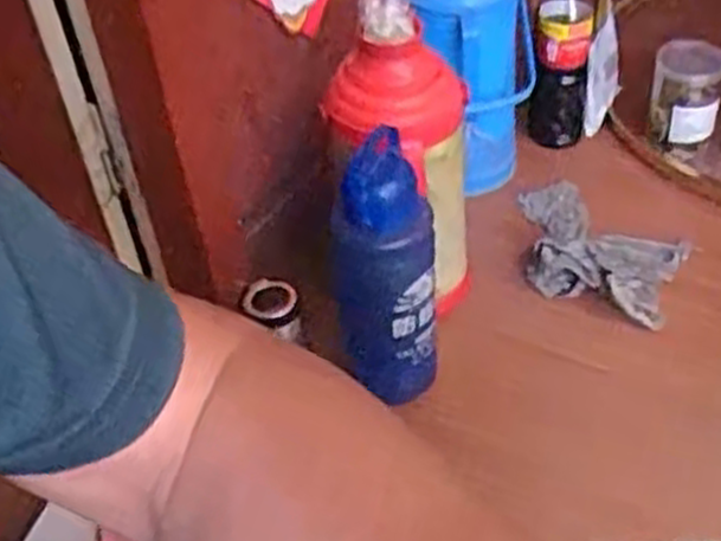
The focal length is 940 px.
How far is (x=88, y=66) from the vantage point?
34.62 inches

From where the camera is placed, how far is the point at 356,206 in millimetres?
896

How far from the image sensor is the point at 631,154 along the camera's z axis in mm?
1318

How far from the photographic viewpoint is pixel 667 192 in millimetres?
1280

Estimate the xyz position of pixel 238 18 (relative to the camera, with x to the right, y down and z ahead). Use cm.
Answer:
(-12.7, -26.5, 101.1)

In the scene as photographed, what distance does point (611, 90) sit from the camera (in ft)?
4.385

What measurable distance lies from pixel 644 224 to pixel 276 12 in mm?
581

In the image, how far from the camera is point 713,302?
112.8 centimetres

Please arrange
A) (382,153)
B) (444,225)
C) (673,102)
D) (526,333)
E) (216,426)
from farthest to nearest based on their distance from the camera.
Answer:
(673,102), (526,333), (444,225), (382,153), (216,426)

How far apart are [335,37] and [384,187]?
317 mm

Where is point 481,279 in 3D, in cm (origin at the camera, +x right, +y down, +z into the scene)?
(15.6, 1.2, 120.6)

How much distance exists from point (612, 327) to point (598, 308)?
1.13 inches

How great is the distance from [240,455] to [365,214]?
0.591 meters

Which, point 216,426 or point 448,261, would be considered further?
point 448,261

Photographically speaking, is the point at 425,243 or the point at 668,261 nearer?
the point at 425,243

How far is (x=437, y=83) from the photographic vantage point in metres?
0.974

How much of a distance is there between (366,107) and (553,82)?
0.409m

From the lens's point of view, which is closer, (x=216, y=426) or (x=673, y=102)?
(x=216, y=426)

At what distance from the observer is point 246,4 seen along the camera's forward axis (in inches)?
39.67

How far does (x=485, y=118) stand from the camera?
1.218 m

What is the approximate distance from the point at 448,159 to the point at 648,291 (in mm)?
323

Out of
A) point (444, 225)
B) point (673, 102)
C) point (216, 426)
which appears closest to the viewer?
point (216, 426)

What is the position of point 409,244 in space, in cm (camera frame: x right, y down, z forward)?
(4.8, -2.5, 91.8)
